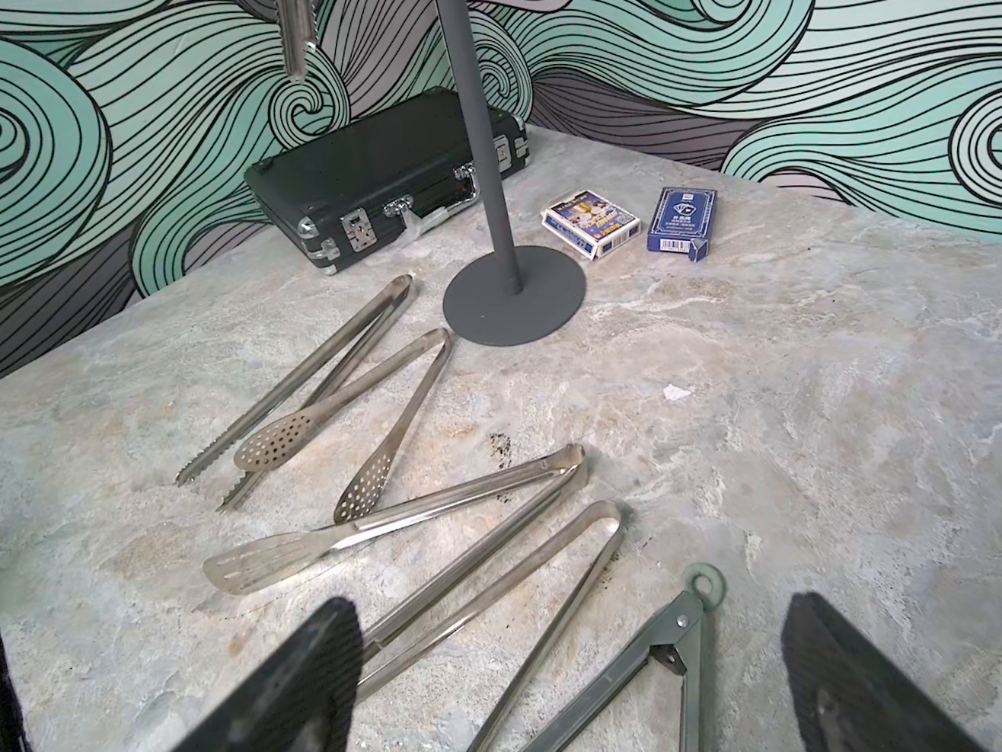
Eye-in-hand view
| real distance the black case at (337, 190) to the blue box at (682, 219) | 15 in |
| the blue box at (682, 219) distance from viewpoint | 22 in |
